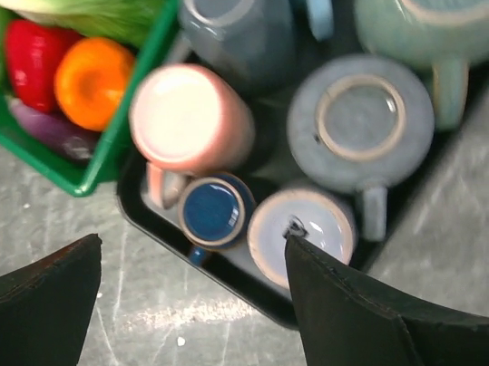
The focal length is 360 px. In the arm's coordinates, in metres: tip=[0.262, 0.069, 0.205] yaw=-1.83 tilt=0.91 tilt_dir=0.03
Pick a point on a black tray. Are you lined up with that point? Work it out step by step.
Black tray: at (256, 290)
Spot straight below the gripper: (250, 225)
Offset right in the picture ≈ -0.016 m
Offset up in the picture ≈ -0.067 m
Picture right, in the arm's axes = (cos(yaw), sin(yaw)) = (cos(-1.83), sin(-1.83)) = (-0.256, -0.967)
Picture up, in the arm's axes = (-sin(yaw), cos(yaw)) = (0.967, -0.256)
Move = offset right × picture right + offset up × picture up = -0.016 × (-0.256, -0.967) + (-0.067) × (0.967, -0.256) = (-0.061, 0.033) m
New position = tip + move = (0.262, 0.069) + (-0.061, 0.033) = (0.201, 0.102) m
Distance to move = √((-0.061)² + 0.033²) = 0.069 m
Lined up (within 0.02 m)? 0.069 ≥ 0.02, so no
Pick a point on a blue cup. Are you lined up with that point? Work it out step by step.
Blue cup: at (218, 202)
Spot straight below the gripper: (250, 225)
Offset right in the picture ≈ -0.028 m
Offset up in the picture ≈ 0.015 m
Picture right, in the arm's axes = (cos(yaw), sin(yaw)) = (cos(-1.83), sin(-1.83)) = (-0.256, -0.967)
Picture up, in the arm's axes = (-sin(yaw), cos(yaw)) = (0.967, -0.256)
Move = offset right × picture right + offset up × picture up = -0.028 × (-0.256, -0.967) + 0.015 × (0.967, -0.256) = (0.022, 0.023) m
New position = tip + move = (0.262, 0.069) + (0.022, 0.023) = (0.284, 0.092) m
Distance to move = √(0.022² + 0.023²) = 0.032 m
Lined up (within 0.02 m)? 0.032 ≥ 0.02, so no
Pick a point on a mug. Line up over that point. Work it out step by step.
Mug: at (191, 124)
Spot straight below the gripper: (250, 225)
Offset right in the picture ≈ -0.045 m
Offset up in the picture ≈ 0.072 m
Picture right, in the arm's axes = (cos(yaw), sin(yaw)) = (cos(-1.83), sin(-1.83)) = (-0.256, -0.967)
Picture up, in the arm's axes = (-sin(yaw), cos(yaw)) = (0.967, -0.256)
Move = offset right × picture right + offset up × picture up = -0.045 × (-0.256, -0.967) + 0.072 × (0.967, -0.256) = (0.081, 0.025) m
New position = tip + move = (0.262, 0.069) + (0.081, 0.025) = (0.343, 0.094) m
Distance to move = √(0.081² + 0.025²) = 0.085 m
Lined up before the move (within 0.02 m)? 0.085 ≥ 0.02, so no
